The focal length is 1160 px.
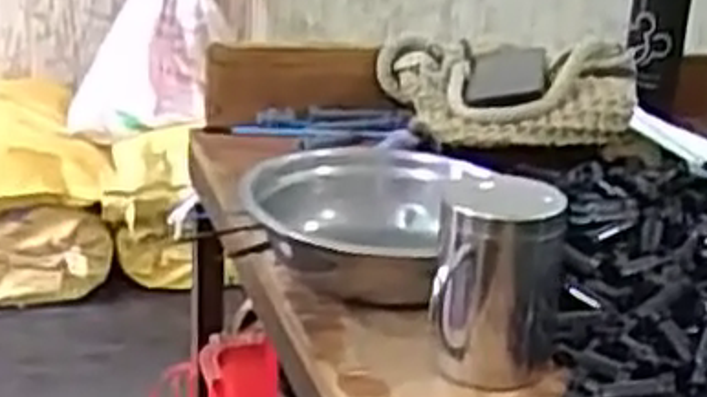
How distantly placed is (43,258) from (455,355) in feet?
5.587

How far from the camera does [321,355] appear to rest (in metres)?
0.754

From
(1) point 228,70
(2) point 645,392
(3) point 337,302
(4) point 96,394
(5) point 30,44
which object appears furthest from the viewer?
(5) point 30,44

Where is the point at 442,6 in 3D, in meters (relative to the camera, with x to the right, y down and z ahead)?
(0.212, -0.456, 2.779)

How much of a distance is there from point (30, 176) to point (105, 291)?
28.0cm

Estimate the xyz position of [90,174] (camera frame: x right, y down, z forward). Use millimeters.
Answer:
(-503, -44, 2297)

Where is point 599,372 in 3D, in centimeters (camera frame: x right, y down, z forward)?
(15.6, 11.0, 72.4)

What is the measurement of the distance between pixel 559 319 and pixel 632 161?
32.7 cm

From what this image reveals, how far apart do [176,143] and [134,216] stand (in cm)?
16.8

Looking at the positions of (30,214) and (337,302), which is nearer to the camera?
(337,302)

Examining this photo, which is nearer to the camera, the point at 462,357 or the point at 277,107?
the point at 462,357

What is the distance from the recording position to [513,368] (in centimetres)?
74.6

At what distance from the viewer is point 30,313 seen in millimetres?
2354

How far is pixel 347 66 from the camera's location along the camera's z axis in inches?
47.25

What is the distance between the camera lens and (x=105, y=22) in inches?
105.68

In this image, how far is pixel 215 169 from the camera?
3.579ft

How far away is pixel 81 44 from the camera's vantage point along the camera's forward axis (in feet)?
8.959

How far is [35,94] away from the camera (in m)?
2.638

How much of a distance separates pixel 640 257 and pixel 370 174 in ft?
0.746

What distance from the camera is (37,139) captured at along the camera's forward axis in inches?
90.89

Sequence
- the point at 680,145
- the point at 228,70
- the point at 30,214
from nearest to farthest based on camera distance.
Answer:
the point at 680,145 → the point at 228,70 → the point at 30,214

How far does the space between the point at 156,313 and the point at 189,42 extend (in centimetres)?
55.9
